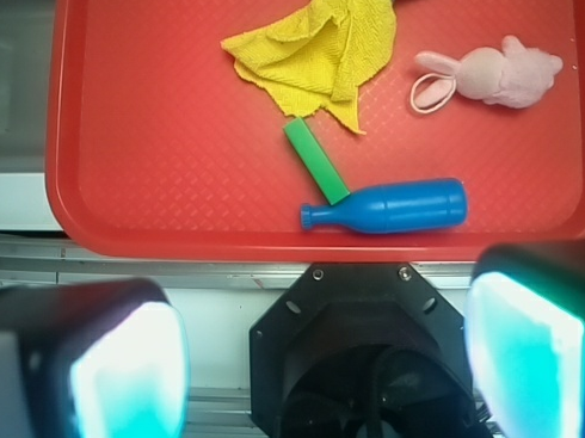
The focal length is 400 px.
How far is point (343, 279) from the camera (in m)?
0.272
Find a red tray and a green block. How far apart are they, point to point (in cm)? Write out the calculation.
Red tray: pixel (87, 110), depth ≈ 27.5 cm
Green block: pixel (315, 161), depth ≈ 25.6 cm
Difference across the image ≈ 16.9 cm
Depth difference = 27.5 - 25.6 = 1.9 cm
Total distance = sqrt(difference across the image^2 + depth difference^2) = sqrt(16.9^2 + 1.9^2) = 17.0 cm
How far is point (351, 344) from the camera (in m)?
0.204
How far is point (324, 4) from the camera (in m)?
0.249
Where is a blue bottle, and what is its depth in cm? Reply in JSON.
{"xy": [385, 207], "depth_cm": 25.5}
